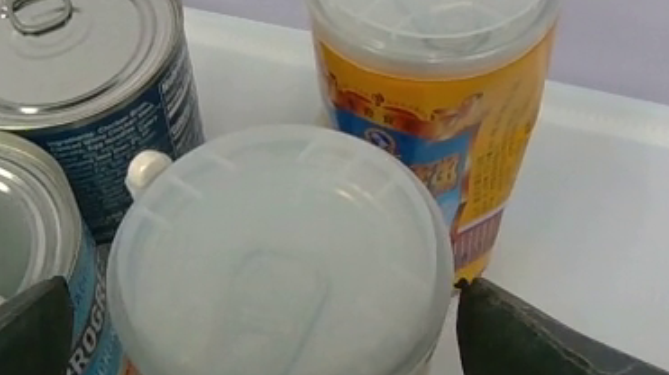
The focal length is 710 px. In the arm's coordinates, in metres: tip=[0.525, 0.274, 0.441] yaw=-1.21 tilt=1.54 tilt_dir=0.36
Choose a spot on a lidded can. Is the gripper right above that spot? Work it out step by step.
Lidded can: pixel (280, 309)
Where the gripper would land: (261, 299)
Offset right in the picture ≈ 0.005 m
Offset up in the picture ≈ -0.012 m
Picture right, in the arm's axes = (cos(yaw), sin(yaw)) = (cos(-1.21), sin(-1.21)) = (0.353, -0.936)
Picture up, in the arm's axes = (-sin(yaw), cos(yaw)) = (0.936, 0.353)
Move = offset right * picture right + offset up * picture up = 0.005 * (0.353, -0.936) + (-0.012) * (0.936, 0.353) = (-0.009, -0.009) m
Goal = tip + move = (0.525, 0.274) + (-0.009, -0.009) = (0.516, 0.265) m
Distance to move = sqrt((-0.009)^2 + (-0.009)^2) = 0.013 m
Lined up (within 0.02 m)? 0.013 < 0.02, so yes
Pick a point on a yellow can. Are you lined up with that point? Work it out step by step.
Yellow can: pixel (433, 56)
Where the gripper would land: (261, 299)
Offset right in the picture ≈ 0.042 m
Offset up in the picture ≈ 0.055 m
Picture right, in the arm's axes = (cos(yaw), sin(yaw)) = (cos(-1.21), sin(-1.21)) = (0.353, -0.936)
Picture up, in the arm's axes = (-sin(yaw), cos(yaw)) = (0.936, 0.353)
Move = offset right * picture right + offset up * picture up = 0.042 * (0.353, -0.936) + 0.055 * (0.936, 0.353) = (0.066, -0.020) m
Goal = tip + move = (0.525, 0.274) + (0.066, -0.020) = (0.591, 0.254) m
Distance to move = sqrt(0.066^2 + (-0.020)^2) = 0.069 m
Lined up (within 0.02 m)? 0.069 >= 0.02, so no
